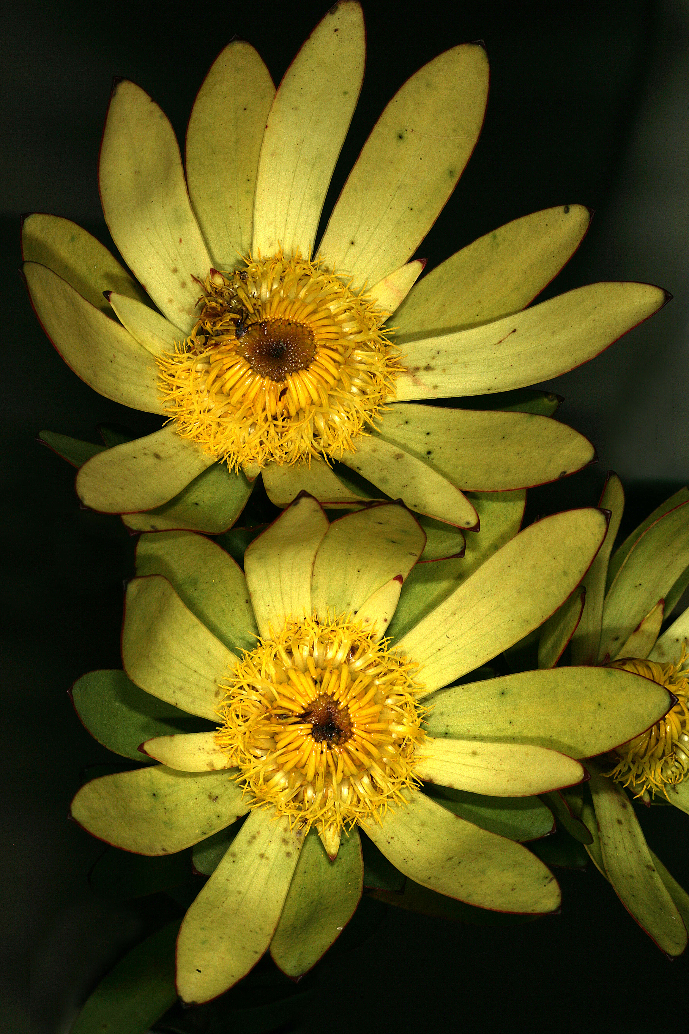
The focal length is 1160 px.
[INFO] viewer distance to the green leaf at (524, 343): 148 mm
[INFO] the brown flower center at (276, 347) real width: 10 mm
[INFO] the green leaf at (524, 343) maximum length: 36 mm
[INFO] the brown flower center at (276, 347) depth estimate: 149 mm
[INFO] the central disc of flower at (279, 364) width, estimated: 30 mm
